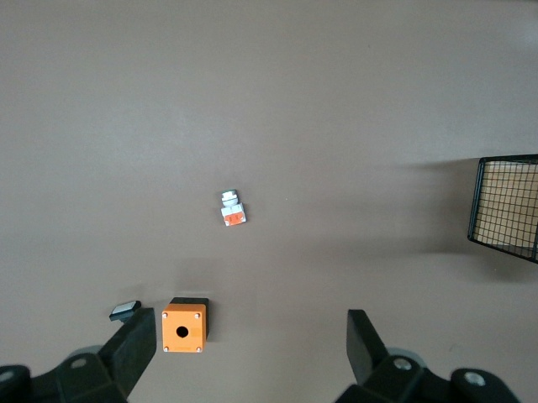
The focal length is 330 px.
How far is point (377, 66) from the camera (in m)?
0.585
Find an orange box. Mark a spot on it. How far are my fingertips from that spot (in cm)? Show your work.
Where the fingertips would meet: pixel (251, 328), depth ~ 16.4 cm
Orange box: pixel (186, 323), depth ~ 57.8 cm
Ahead = object depth - fingertip depth = 57.8 - 16.4 = 41.4 cm
Right of the fingertips ~ -14.2 cm
Down from the fingertips ~ 14.9 cm
Distance = sqrt(ahead**2 + right**2 + down**2) = sqrt(41.4**2 + (-14.2)**2 + 14.9**2) = 46.2 cm
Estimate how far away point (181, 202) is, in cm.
61.3
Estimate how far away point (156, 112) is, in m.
0.595
